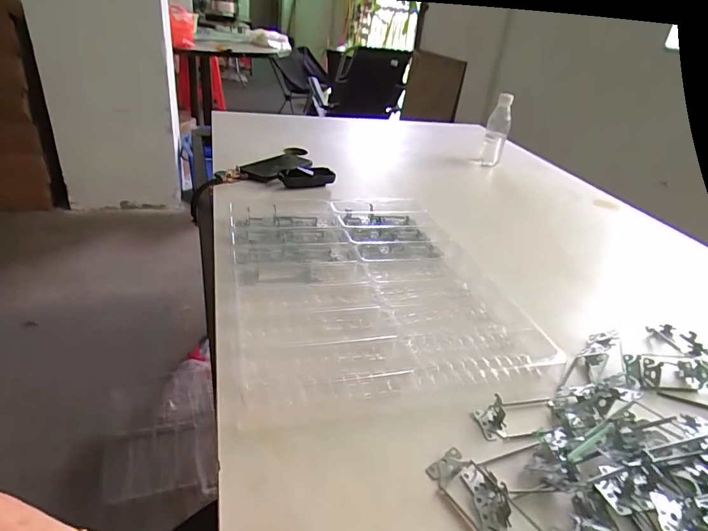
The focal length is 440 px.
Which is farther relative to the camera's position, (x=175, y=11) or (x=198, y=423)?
(x=175, y=11)

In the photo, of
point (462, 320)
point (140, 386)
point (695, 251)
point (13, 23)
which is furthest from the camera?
point (13, 23)

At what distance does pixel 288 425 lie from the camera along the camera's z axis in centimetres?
39.3

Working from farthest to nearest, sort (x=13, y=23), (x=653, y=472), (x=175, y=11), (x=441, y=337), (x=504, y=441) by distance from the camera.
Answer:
1. (x=175, y=11)
2. (x=13, y=23)
3. (x=441, y=337)
4. (x=504, y=441)
5. (x=653, y=472)

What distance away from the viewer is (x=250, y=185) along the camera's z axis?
0.86 m

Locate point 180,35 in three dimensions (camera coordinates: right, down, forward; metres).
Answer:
(-0.965, -1.275, 2.446)

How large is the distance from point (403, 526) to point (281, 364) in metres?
0.19

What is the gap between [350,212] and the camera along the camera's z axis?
2.390 ft

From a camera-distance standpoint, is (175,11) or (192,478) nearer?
(192,478)

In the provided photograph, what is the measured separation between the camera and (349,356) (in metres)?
0.48

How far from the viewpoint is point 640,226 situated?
35.14 inches

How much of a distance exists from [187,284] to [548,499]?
5.280ft

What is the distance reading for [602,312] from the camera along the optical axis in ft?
2.75

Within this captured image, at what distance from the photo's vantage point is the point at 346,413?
0.41 metres

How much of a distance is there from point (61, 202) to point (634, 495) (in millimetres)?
2484

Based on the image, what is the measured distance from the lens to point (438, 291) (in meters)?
0.60

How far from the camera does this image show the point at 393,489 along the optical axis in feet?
1.17

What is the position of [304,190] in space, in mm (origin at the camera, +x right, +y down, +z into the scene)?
(-98, -148, 869)

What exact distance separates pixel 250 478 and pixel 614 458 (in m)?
0.31

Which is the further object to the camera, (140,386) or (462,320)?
(140,386)

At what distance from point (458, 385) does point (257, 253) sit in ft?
1.02

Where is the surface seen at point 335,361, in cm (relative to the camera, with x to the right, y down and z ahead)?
(-2.0, 10.2, 46.6)

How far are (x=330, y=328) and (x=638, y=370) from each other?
1.124 ft
